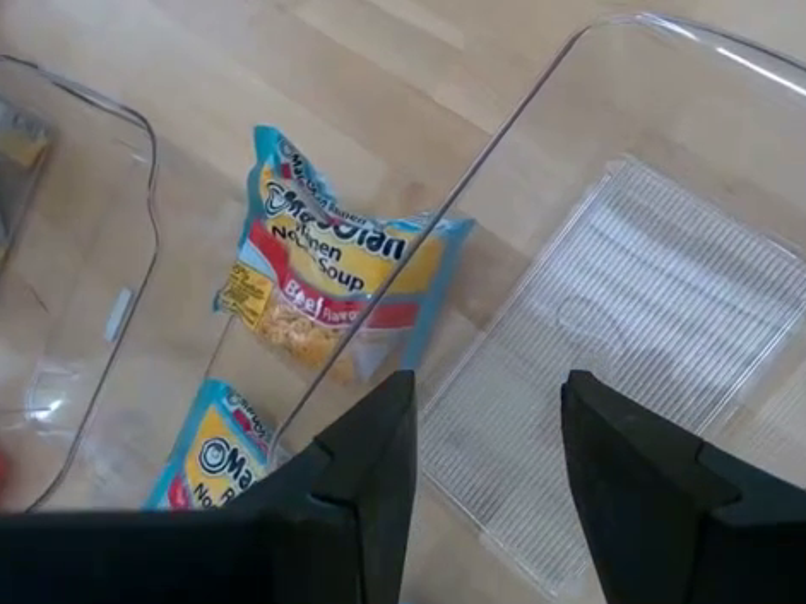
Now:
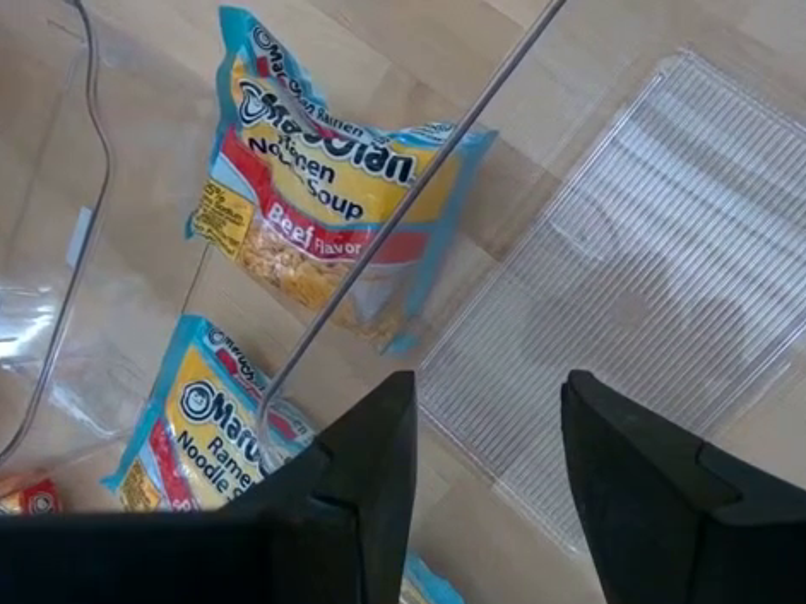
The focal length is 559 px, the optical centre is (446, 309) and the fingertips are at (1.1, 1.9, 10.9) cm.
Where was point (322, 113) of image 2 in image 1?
[333, 207]
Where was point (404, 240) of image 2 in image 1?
[398, 308]
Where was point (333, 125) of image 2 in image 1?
[341, 216]
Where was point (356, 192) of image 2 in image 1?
[359, 268]
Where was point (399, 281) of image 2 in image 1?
[394, 344]
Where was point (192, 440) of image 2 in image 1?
[207, 491]
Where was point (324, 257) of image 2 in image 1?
[330, 323]
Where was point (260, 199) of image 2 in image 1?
[279, 276]
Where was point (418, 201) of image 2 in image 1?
[404, 273]
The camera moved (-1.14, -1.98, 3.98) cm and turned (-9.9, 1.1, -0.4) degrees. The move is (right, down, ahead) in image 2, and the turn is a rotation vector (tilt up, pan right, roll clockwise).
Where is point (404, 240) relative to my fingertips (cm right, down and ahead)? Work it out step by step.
In image 1: (398, 308)
Lens distortion: small
Without the rotation = (398, 308) rotated by (9.9, -1.1, 0.4) degrees = (387, 210)
Parallax in y = 210 - 240 = -30 px
Pixels from centre = 210 - 309 = -99 px
Depth = (focal length * move down - pixels from centre * move ahead) / parallax = (559 * (-1.98) - (-99) * 3.98) / (-30) = (-1106.82 - (-394.02)) / (-30) = -712.8 / (-30) = 23.8 cm
Right of the camera = (x - centre x) * depth / focal length = (404 - 446) * 23.8 / 559 = -1.8 cm
Down from the camera = (y - centre y) * depth / focal length = (240 - 309) * 23.8 / 559 = -2.9 cm
Offset = (right, down, depth) - fingertips = (-1.8, -2.9, 23.8) - (1.1, 1.9, 10.9) = (-2.9, -4.8, 12.9) cm
Between the fingers? no
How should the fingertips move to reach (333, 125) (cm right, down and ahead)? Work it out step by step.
In image 1: (341, 216)
Lens distortion: small
Without the rotation = (341, 216) rotated by (9.9, -1.1, 0.4) degrees = (326, 111)
Parallax in y = 111 - 125 = -14 px
Pixels from centre = 111 - 309 = -198 px
Depth = (focal length * move down - pixels from centre * move ahead) / parallax = (559 * (-1.98) - (-198) * 3.98) / (-14) = (-1106.82 - (-788.04)) / (-14) = -318.78 / (-14) = 22.8 cm
Right of the camera = (x - centre x) * depth / focal length = (333 - 446) * 22.8 / 559 = -4.6 cm
Down from the camera = (y - centre y) * depth / focal length = (125 - 309) * 22.8 / 559 = -7.5 cm
Offset = (right, down, depth) - fingertips = (-4.6, -7.5, 22.8) - (1.1, 1.9, 10.9) = (-5.7, -9.4, 11.9) cm
Between the fingers? no
